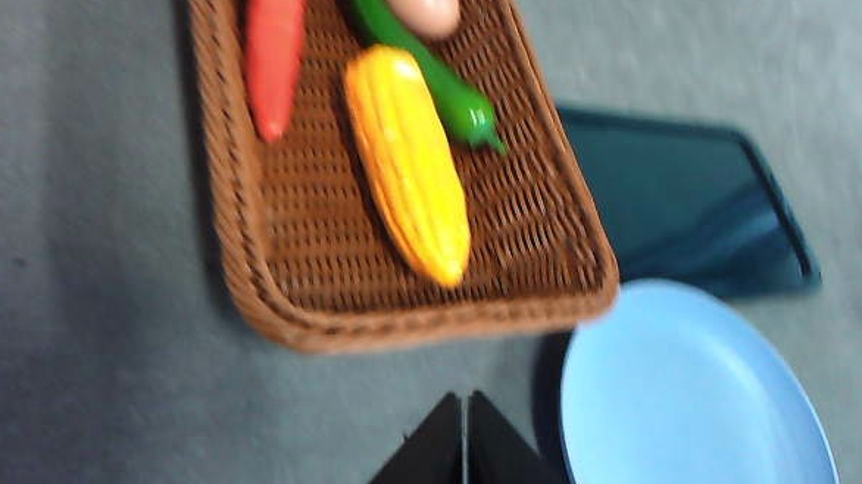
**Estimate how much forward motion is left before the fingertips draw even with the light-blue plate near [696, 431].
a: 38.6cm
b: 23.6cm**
b

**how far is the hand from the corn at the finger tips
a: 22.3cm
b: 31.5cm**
a

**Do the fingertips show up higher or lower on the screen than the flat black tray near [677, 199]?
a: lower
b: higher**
a

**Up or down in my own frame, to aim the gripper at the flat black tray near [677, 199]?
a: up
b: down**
b

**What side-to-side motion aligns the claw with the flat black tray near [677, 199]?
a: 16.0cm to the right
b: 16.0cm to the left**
a

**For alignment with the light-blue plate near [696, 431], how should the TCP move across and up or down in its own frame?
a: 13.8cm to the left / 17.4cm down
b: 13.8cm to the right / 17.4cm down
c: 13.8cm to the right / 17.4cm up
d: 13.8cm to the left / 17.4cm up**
b

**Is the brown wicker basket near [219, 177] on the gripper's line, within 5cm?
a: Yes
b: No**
b

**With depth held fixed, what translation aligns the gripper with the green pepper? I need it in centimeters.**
0.5cm to the left / 1.5cm up

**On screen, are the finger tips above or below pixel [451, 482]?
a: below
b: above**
b

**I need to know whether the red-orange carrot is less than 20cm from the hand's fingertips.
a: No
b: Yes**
a

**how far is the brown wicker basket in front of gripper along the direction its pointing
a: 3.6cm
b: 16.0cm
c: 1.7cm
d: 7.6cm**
b

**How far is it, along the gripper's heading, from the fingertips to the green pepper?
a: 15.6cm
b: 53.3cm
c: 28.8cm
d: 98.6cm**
c

